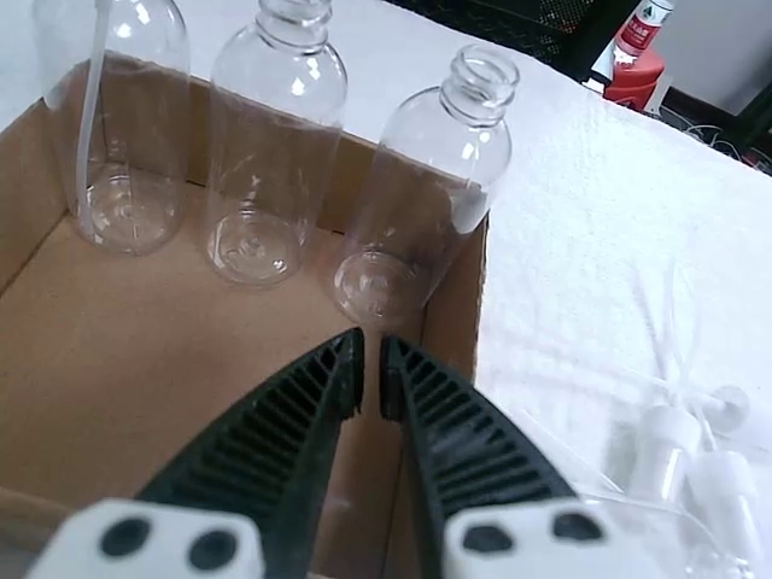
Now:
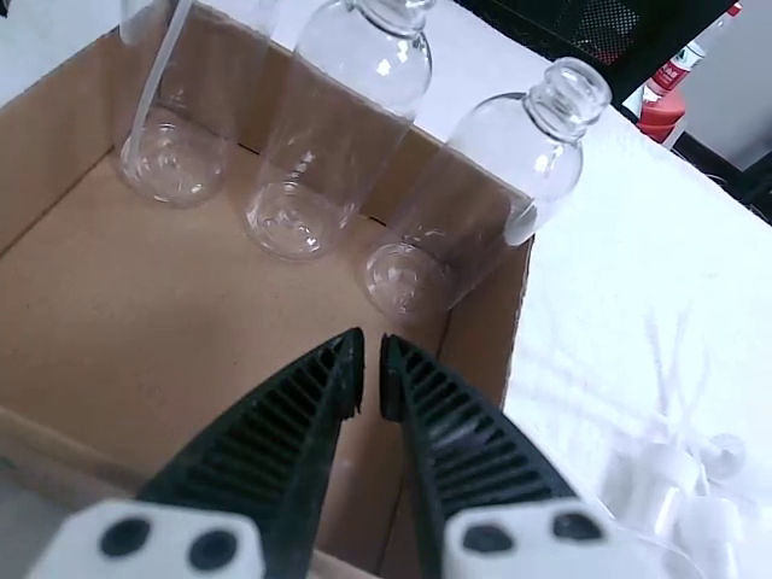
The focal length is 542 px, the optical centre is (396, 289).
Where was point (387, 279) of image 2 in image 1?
[359, 288]
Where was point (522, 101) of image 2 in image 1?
[439, 95]
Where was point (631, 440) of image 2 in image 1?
[630, 408]
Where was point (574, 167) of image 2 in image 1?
[504, 148]
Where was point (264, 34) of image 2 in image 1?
[182, 71]
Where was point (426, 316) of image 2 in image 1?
[402, 319]
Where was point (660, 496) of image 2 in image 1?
[664, 459]
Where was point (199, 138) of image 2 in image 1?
[148, 184]
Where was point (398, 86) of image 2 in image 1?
[317, 100]
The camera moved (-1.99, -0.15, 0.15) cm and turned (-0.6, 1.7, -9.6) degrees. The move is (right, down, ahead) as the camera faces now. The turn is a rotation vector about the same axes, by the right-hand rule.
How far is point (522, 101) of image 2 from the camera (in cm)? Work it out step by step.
Match in image 1: (439, 95)
Lens distortion: small
Without the rotation = (439, 95) rotated by (0.6, -1.7, 9.6) degrees = (455, 98)
Parallax in x = 455 − 522 = -67 px
Pixels from centre = 455 − 396 = 59 px
Depth = (focal length × move right − pixels from centre × move ahead) ÷ parallax = (542 × (-1.99) − 59 × 0.15) ÷ (-67) = (-1078.58 − 8.85) ÷ (-67) = -1087.43 ÷ (-67) = 16.2 cm
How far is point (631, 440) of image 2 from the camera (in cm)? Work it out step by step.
Match in image 1: (630, 408)
Lens distortion: small
Without the rotation = (630, 408) rotated by (0.6, -1.7, 9.6) degrees = (588, 436)
Parallax in x = 588 − 631 = -43 px
Pixels from centre = 588 − 396 = 192 px
Depth = (focal length × move right − pixels from centre × move ahead) ÷ parallax = (542 × (-1.99) − 192 × 0.15) ÷ (-43) = (-1078.58 − 28.8) ÷ (-43) = -1107.38 ÷ (-43) = 25.8 cm
